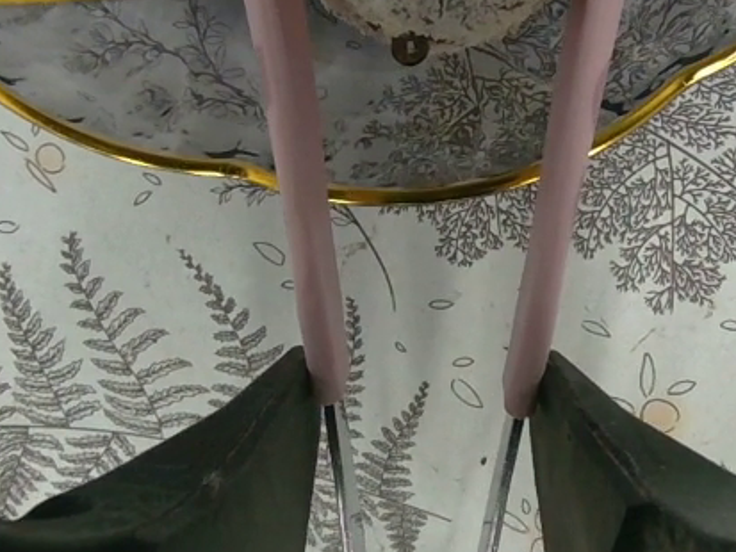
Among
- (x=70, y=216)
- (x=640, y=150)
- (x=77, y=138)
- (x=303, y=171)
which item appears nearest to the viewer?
(x=303, y=171)

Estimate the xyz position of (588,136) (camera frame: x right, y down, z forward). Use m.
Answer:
(0.031, -0.020, 0.106)

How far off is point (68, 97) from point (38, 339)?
7.1cm

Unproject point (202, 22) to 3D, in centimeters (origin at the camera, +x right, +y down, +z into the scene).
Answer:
(-3.8, -5.9, 18.3)

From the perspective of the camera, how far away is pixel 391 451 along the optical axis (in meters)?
0.196

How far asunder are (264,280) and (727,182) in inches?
4.47

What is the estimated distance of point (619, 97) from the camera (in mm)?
153

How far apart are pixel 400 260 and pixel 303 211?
0.244 feet

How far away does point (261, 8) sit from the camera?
0.322 ft

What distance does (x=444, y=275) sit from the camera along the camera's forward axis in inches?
7.36

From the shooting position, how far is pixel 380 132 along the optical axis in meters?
0.180

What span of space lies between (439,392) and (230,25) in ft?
0.331

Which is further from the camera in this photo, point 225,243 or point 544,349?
point 225,243

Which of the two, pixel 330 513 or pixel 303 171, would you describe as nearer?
pixel 303 171

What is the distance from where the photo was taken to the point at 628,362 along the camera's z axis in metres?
0.185

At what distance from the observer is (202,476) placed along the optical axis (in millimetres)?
87

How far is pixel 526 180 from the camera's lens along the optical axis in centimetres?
17.4

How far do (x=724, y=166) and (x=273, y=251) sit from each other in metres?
0.109

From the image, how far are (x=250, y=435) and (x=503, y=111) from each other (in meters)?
0.107

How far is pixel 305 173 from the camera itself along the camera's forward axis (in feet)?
0.369

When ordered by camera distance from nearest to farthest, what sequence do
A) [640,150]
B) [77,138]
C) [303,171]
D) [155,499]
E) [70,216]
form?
[155,499] → [303,171] → [77,138] → [640,150] → [70,216]

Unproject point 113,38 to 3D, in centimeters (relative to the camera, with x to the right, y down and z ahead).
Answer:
(-6.0, -5.6, 18.6)
